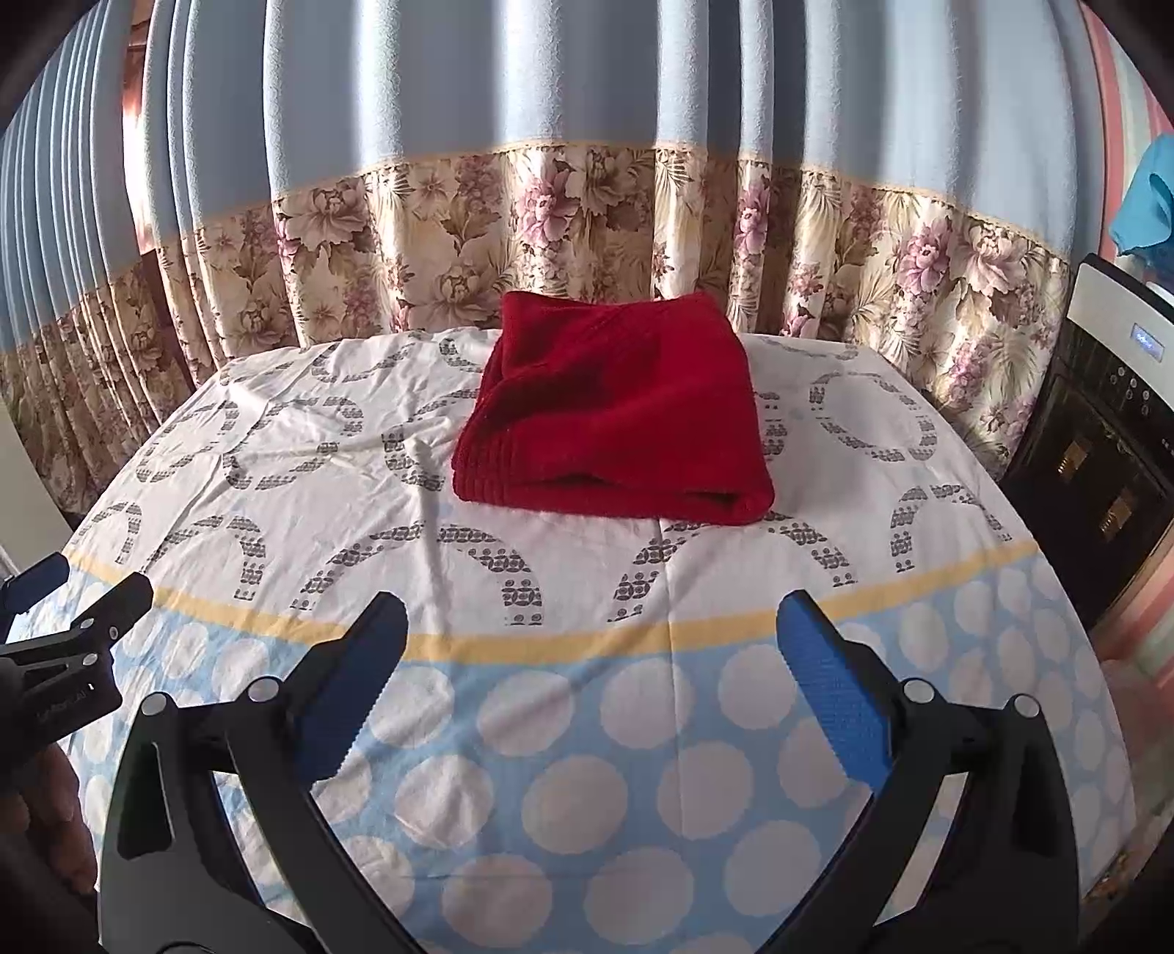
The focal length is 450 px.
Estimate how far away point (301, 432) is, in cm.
38.6
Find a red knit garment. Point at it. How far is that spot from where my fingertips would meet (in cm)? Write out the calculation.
Where the fingertips would meet: at (592, 595), depth ≈ 12.9 cm
Red knit garment: at (613, 419), depth ≈ 29.0 cm
Ahead = object depth - fingertip depth = 29.0 - 12.9 = 16.1 cm
Right of the fingertips ≈ 1.5 cm
Down from the fingertips ≈ -6.9 cm
Total distance = √(ahead² + right² + down²) = √(16.1² + 1.5² + (-6.9)²) = 17.6 cm
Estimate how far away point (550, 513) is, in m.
0.304
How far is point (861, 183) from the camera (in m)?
0.515
